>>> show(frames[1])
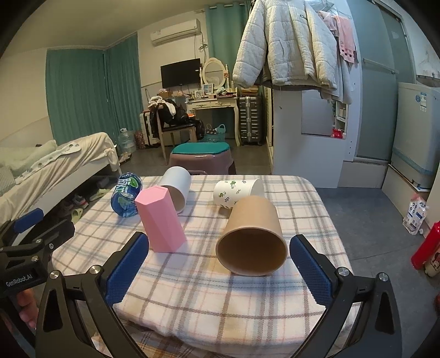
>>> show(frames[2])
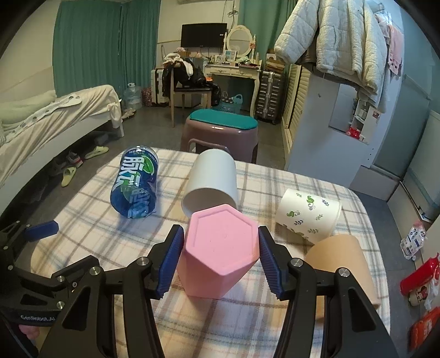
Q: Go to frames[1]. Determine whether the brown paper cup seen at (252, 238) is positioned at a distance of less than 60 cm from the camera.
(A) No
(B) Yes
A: (B) Yes
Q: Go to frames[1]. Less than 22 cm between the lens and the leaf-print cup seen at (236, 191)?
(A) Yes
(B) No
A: (B) No
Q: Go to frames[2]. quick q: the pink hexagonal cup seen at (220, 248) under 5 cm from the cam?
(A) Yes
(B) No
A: (B) No
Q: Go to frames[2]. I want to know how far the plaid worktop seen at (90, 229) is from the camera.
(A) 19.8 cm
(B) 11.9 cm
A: (A) 19.8 cm
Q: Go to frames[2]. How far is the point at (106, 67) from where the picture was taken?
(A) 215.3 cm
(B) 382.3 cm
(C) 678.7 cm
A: (A) 215.3 cm
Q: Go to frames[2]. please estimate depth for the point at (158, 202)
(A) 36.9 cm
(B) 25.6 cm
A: (B) 25.6 cm
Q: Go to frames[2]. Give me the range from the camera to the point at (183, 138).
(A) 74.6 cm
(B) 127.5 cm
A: (A) 74.6 cm
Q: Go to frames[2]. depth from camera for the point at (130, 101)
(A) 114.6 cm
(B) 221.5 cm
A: (B) 221.5 cm
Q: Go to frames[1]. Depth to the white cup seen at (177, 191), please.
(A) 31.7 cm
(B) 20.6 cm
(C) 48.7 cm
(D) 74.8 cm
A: (A) 31.7 cm
